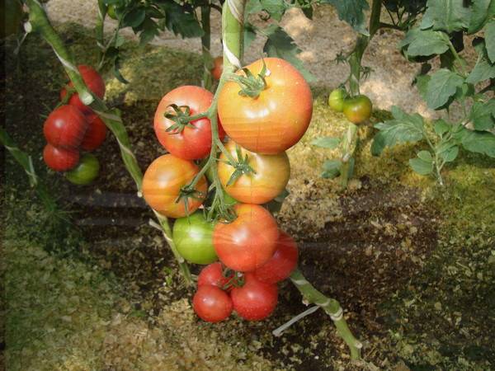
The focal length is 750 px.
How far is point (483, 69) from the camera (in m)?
0.930
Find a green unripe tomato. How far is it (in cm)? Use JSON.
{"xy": [195, 238], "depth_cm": 77.5}
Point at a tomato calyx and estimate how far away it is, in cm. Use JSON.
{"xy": [181, 119], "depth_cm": 64.0}
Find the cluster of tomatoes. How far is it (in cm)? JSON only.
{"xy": [241, 176], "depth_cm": 65.5}
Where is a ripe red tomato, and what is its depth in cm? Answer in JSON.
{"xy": [267, 109], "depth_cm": 58.8}
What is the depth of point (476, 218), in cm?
110.4
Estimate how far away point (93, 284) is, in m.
1.070
